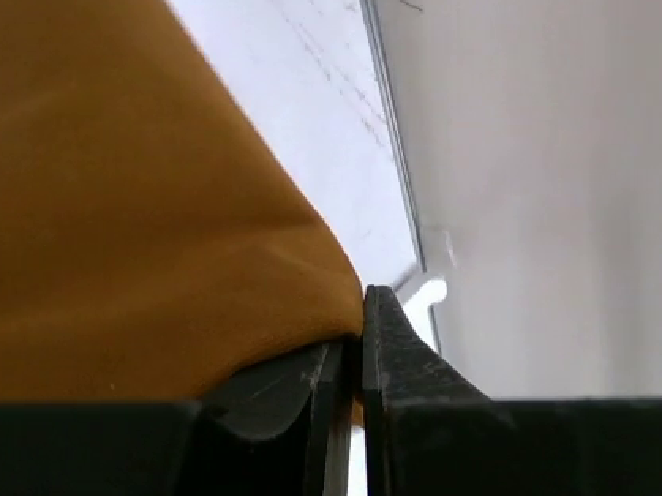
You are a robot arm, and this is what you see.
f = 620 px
<question>Is the camera closer to the spot at (331, 450) than to the spot at (525, 146)? (yes/no)</question>
<answer>Yes.</answer>
<question>If you measured from the camera, how much farther would the spot at (463, 239) be than the spot at (477, 409) (cm)? No need to be exact. Just the number.</question>
<answer>61</answer>
<question>What distance is the spot at (319, 160) from the camera at (cm)? No need to be exact. Just the number.</question>
<answer>51</answer>
<question>Distance to the spot at (465, 315) exceeds distance to the spot at (402, 71) by how much (cm)? No need to be exact. Just the number.</question>
<answer>10</answer>
